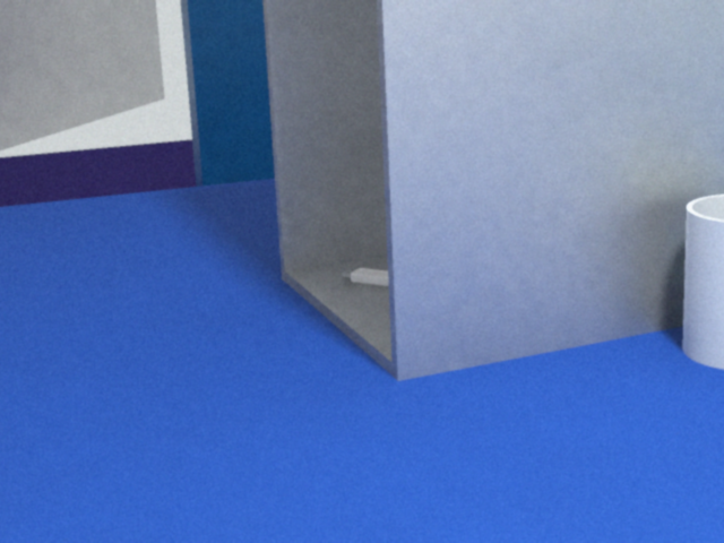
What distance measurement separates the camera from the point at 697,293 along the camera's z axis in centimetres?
83.8

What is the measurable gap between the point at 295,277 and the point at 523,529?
0.430 m

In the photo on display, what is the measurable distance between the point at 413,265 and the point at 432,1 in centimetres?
16.4

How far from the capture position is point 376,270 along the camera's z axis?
3.339 feet

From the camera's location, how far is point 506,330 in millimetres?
863

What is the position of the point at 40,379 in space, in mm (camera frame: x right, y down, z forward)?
(-214, 72, 878)

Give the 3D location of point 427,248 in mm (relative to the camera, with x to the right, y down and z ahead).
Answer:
(41, -15, 826)

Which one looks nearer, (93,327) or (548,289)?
(548,289)

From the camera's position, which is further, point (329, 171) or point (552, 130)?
point (329, 171)

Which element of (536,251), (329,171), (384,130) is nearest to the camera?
(384,130)

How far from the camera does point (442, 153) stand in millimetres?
813

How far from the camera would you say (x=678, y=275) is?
90.2 cm

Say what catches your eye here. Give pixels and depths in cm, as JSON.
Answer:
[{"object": "plug", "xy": [367, 276], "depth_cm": 100.9}]

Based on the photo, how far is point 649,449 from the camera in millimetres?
728

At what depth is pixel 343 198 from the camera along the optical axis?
3.467ft

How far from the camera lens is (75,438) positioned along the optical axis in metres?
0.783

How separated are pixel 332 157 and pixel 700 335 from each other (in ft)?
1.127

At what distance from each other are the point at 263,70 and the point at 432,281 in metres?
2.138
